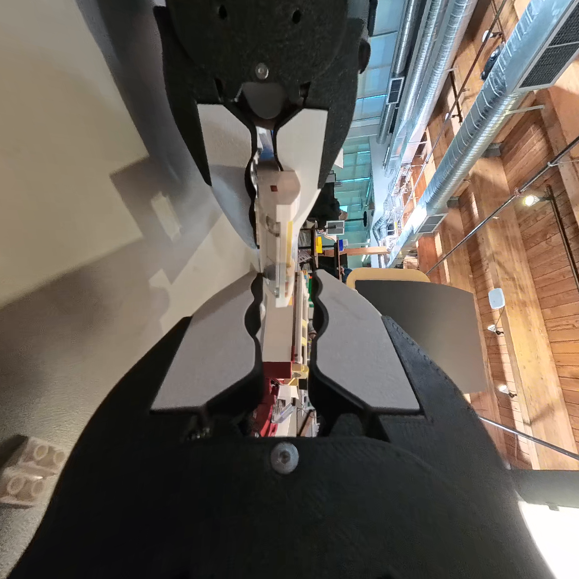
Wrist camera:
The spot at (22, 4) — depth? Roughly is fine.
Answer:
Looking through the camera, the spot at (22, 4) is about 9 centimeters away.
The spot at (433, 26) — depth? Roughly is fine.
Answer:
Looking through the camera, the spot at (433, 26) is about 393 centimeters away.
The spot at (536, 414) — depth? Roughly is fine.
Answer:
Looking through the camera, the spot at (536, 414) is about 269 centimeters away.
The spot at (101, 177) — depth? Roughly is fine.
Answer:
Looking through the camera, the spot at (101, 177) is about 11 centimeters away.
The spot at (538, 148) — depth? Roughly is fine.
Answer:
Looking through the camera, the spot at (538, 148) is about 288 centimeters away.
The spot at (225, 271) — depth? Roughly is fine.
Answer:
Looking through the camera, the spot at (225, 271) is about 24 centimeters away.
